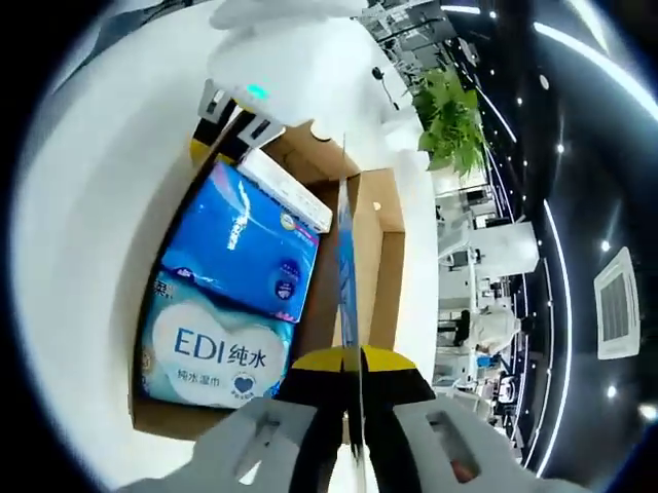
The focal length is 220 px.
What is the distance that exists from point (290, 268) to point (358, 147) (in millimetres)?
379

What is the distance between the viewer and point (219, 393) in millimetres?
114

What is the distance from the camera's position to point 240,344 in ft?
0.45

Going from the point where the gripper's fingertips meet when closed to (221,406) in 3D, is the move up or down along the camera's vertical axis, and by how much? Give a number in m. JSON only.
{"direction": "down", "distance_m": 0.062}

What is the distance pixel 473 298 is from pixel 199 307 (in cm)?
290.3

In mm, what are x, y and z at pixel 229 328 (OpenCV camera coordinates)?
(-83, 57, 136)

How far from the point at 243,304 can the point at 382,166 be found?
0.52 m

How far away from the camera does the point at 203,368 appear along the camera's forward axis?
11.1 cm

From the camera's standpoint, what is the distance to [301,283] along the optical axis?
0.655 ft

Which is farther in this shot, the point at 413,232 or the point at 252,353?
the point at 413,232

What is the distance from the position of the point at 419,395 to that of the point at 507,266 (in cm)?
502.0

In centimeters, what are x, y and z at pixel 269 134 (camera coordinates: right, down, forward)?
(-5.9, -9.4, 15.0)

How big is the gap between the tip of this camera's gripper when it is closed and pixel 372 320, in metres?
0.20

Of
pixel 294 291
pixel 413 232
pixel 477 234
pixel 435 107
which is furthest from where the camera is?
pixel 477 234

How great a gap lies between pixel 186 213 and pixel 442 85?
0.68 metres

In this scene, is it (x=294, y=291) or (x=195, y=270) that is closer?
(x=195, y=270)

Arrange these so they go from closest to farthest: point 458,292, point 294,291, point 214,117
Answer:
point 214,117 < point 294,291 < point 458,292

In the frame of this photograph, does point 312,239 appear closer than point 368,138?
Yes

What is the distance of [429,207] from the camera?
3.071ft

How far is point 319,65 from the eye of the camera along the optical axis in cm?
38.4

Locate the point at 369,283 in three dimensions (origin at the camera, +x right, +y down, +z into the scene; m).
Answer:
(0.040, 0.050, 0.318)

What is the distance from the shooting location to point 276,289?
177 millimetres

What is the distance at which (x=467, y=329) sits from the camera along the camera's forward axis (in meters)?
1.89

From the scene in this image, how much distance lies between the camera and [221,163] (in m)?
0.15

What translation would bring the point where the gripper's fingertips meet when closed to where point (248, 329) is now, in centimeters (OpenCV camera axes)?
(-8.4, 0.5, 2.0)

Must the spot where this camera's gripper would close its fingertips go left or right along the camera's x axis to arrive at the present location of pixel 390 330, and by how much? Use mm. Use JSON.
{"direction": "right", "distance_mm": 61}

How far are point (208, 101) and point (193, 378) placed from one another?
0.20 meters
